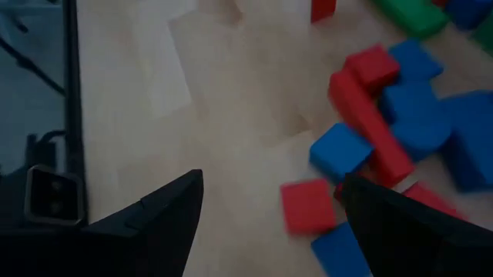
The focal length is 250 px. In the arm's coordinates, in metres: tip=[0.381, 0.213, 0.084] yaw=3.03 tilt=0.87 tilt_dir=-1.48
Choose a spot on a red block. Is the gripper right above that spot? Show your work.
Red block: at (309, 204)
Going straight down, the gripper lands at: (285, 208)
Gap right in the picture ≈ 0.015 m
Gap up in the picture ≈ 0.003 m
Picture right, in the arm's axes = (cos(yaw), sin(yaw)) = (cos(3.03), sin(3.03)) = (-0.994, 0.111)
Picture up, in the arm's axes = (-sin(yaw), cos(yaw)) = (-0.111, -0.994)
Move = gap right * picture right + gap up * picture up = 0.015 * (-0.994, 0.111) + 0.003 * (-0.111, -0.994) = (-0.015, -0.001) m
Goal = tip + move = (0.381, 0.213) + (-0.015, -0.001) = (0.366, 0.212) m
Length of the move = sqrt((-0.015)^2 + (-0.001)^2) = 0.015 m
Lined up (within 0.02 m)? 0.015 < 0.02, so yes
